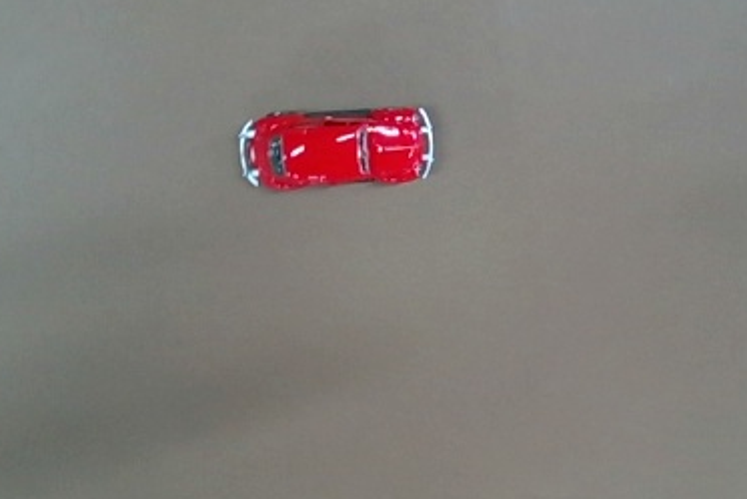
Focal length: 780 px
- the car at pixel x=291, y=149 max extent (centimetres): 12.0
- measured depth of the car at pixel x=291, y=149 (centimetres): 46.5
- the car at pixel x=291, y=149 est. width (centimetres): 4.3
